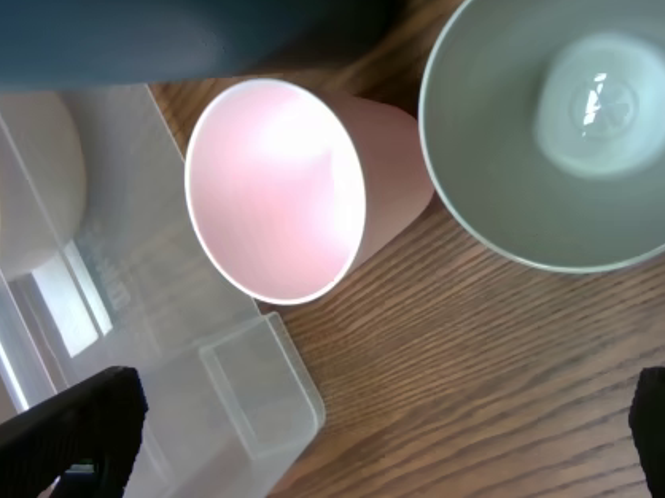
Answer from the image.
Query: Are my jaws positioned on the left of the pink cup? True or false?
Result: false
Query: Hey, is the bowl at [592, 86] at most 7 cm away from the gripper's fingertips if you measure in a straight line? True or false?
Result: false
Query: which way does the bowl at [592, 86] move in the image to get to the pink cup, up or down?
Result: down
Query: Quick check: if the gripper pushes 8 cm straight ahead, do the fingertips stop short of the pink cup? True or false?
Result: true
